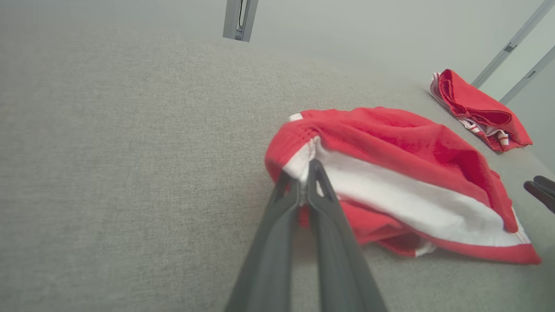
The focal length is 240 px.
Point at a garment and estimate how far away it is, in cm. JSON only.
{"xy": [487, 118], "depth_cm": 40.2}
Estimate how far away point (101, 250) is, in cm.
11.6
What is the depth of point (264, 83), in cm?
27.6
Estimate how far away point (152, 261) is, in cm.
12.1
